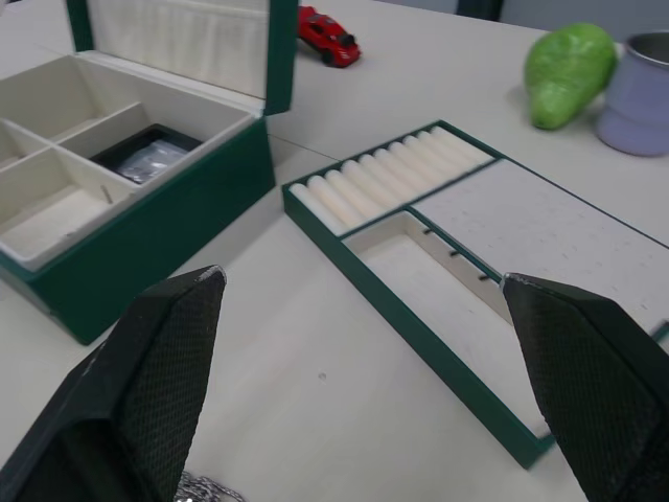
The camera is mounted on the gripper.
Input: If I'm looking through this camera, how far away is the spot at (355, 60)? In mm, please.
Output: Approximately 473mm.
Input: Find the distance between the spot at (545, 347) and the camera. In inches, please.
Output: Approximately 3.3in.
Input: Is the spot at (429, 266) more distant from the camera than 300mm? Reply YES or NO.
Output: NO.
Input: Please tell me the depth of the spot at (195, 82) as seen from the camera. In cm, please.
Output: Approximately 31.8cm.
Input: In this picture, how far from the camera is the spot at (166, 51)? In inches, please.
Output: Approximately 12.9in.
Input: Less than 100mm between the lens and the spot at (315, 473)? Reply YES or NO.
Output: NO.
